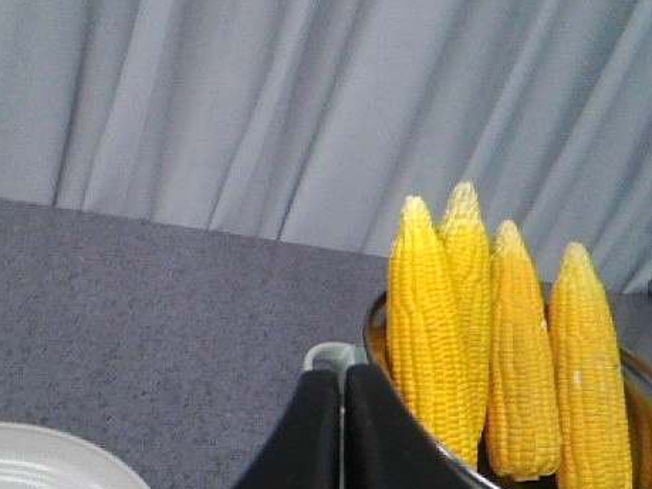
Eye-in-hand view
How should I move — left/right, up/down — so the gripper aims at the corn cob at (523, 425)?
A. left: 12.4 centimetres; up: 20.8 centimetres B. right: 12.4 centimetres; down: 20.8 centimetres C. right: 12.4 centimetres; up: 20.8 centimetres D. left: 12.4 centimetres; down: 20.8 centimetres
B
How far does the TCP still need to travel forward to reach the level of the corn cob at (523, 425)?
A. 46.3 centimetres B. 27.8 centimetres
B
